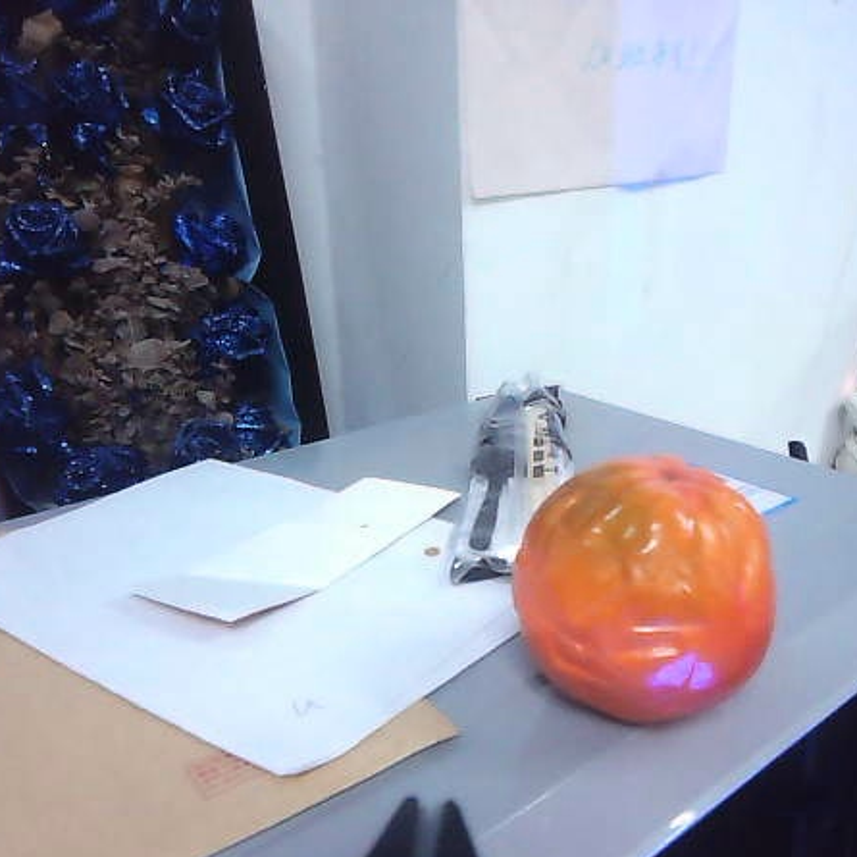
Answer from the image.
In this image, is the orange narrower than 100 mm? yes
camera to the brown envelope distance pls 239 mm
Give me the direct distance from the wrapped packet at (509, 472) to the orange at (644, 588). 200 mm
The wrapped packet or the orange: which one is nearer the camera? the orange
